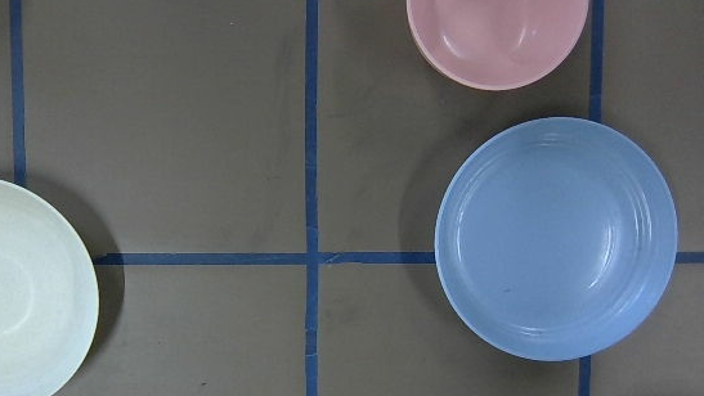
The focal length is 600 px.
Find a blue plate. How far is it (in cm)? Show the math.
Location: (556, 228)
Edges: (435, 239), (676, 239)
Apparent size = 676 - 435 = 241 px
Real size ≈ 19.6 cm
Depth = focal length × real size / apparent size = 600 × 19.6 / 241 = 48.8 cm
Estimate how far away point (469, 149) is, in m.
0.51
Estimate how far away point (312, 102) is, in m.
0.50
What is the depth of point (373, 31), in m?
0.50
